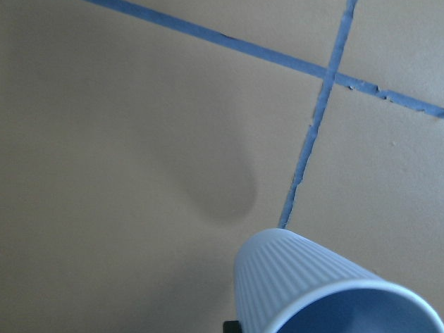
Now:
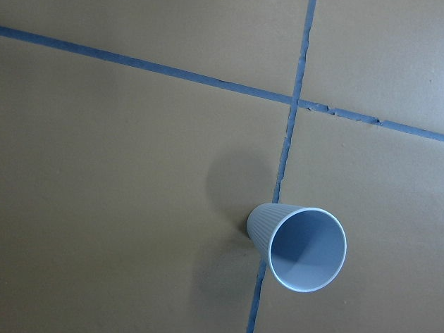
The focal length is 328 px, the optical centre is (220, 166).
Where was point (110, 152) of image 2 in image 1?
[60, 122]
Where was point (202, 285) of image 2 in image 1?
[174, 314]
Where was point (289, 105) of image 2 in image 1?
[321, 80]
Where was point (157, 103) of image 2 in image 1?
[131, 60]
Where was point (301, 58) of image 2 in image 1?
[347, 13]
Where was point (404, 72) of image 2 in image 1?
out of view
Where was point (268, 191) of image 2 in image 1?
[278, 197]
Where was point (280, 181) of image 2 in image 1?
[296, 186]
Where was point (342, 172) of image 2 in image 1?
[387, 181]
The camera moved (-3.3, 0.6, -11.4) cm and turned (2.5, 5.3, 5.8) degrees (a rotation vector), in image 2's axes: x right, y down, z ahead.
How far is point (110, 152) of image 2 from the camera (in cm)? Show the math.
In image 1: (60, 122)
Lens distortion: small
With the camera's turn undone = (60, 122) rotated by (-2.5, -5.3, -5.8) degrees = (18, 153)
Disparity in x = 18 - 110 = -92 px
Pixels from centre = 18 - 220 = -202 px
Depth = (focal length * move right - pixels from centre * move ahead) / disparity = (328 * (-3.3) - (-202) * (-11.4)) / (-92) = (-1082.4 - 2302.8) / (-92) = -3385.2 / (-92) = 36.8 cm
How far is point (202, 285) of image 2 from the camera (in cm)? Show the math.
In image 1: (174, 314)
Lens distortion: small
With the camera's turn undone = (174, 314) rotated by (-2.5, -5.3, -5.8) degrees = (158, 340)
Disparity in y = 340 - 285 = 55 px
Pixels from centre = 340 - 166 = 174 px
Depth = (focal length * move down - pixels from centre * move ahead) / disparity = (328 * 0.6 - 174 * (-11.4)) / 55 = (196.8 - (-1983.6)) / 55 = 2180.4 / 55 = 39.6 cm
